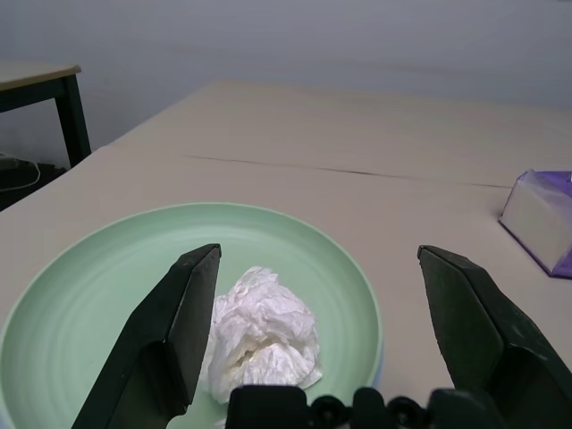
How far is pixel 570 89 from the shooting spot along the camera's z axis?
4.304 ft

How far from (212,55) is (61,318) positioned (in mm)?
1376

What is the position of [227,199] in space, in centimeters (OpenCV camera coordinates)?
(-6.2, -1.8, 36.8)

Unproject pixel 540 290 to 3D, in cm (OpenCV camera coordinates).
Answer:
(19.5, 5.7, 26.8)

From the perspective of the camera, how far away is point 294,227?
0.270 metres

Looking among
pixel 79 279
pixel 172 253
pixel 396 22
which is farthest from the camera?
pixel 396 22

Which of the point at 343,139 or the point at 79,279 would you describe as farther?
the point at 343,139

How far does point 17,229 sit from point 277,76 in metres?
1.241

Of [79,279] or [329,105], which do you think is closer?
[79,279]

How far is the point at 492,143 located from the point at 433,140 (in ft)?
0.351

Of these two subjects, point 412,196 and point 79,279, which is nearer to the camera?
point 79,279

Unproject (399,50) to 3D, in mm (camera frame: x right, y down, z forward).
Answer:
(417, -615, 1288)

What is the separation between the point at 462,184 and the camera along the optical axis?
17.35 inches

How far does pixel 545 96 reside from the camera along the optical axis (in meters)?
1.325

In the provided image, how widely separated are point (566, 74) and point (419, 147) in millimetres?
1167

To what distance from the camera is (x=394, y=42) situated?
1.277 meters

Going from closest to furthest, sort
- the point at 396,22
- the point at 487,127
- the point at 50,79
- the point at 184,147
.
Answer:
the point at 184,147 < the point at 487,127 < the point at 50,79 < the point at 396,22

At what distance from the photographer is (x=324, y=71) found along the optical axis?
135.2 centimetres

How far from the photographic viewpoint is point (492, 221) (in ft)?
1.185

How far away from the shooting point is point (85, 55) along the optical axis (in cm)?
141.2

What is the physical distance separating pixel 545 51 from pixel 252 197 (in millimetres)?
1425

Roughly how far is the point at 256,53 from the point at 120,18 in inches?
21.24

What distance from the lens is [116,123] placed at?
157.3 centimetres
